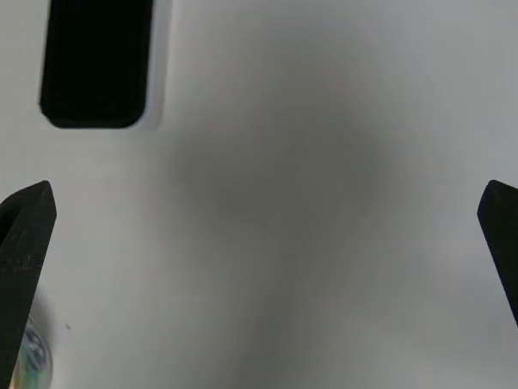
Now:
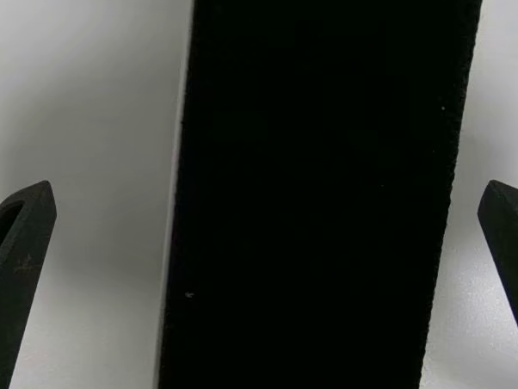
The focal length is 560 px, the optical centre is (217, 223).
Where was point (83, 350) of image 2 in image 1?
[32, 112]
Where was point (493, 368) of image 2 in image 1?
[221, 102]
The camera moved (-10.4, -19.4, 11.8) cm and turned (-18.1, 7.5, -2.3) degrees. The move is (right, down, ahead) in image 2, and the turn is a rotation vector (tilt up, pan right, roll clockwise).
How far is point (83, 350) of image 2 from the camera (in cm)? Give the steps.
In image 1: (32, 112)
Lens distortion: small
With the camera's turn undone = (32, 112) rotated by (18.1, -7.5, 2.3) degrees = (-76, -116)
Parallax in y = -116 − 350 = -466 px
Pixels from centre = -116 − 223 = -339 px
Depth = (focal length × move down − pixels from centre × move ahead) ÷ parallax = (560 × (-19.4) − (-339) × 11.8) ÷ (-466) = (-10864 − (-4000.2)) ÷ (-466) = -6863.8 ÷ (-466) = 14.7 cm
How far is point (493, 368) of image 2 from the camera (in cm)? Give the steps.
In image 1: (221, 102)
Lens distortion: small
With the camera's turn undone = (221, 102) rotated by (18.1, -7.5, 2.3) degrees = (152, -107)
Parallax in y = -107 − 368 = -475 px
Pixels from centre = -107 − 223 = -330 px
Depth = (focal length × move down − pixels from centre × move ahead) ÷ parallax = (560 × (-19.4) − (-330) × 11.8) ÷ (-475) = (-10864 − (-3894)) ÷ (-475) = -6970 ÷ (-475) = 14.7 cm
